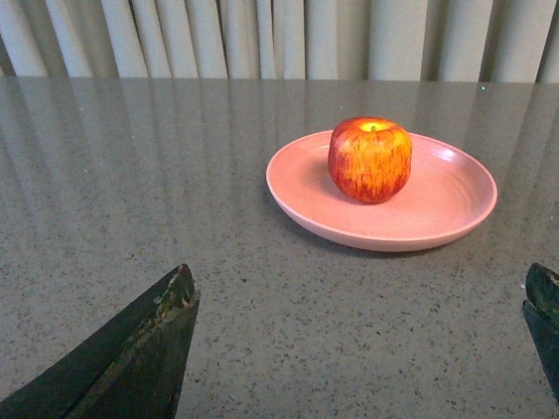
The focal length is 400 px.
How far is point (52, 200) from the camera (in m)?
0.35
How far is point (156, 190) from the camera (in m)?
0.37
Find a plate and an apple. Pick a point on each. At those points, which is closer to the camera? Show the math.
Plate: pixel (447, 203), depth: about 33.9 cm
Apple: pixel (369, 160), depth: about 30.5 cm
Compare the depths: 30.5 < 33.9
Closer: apple
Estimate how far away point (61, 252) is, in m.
0.29
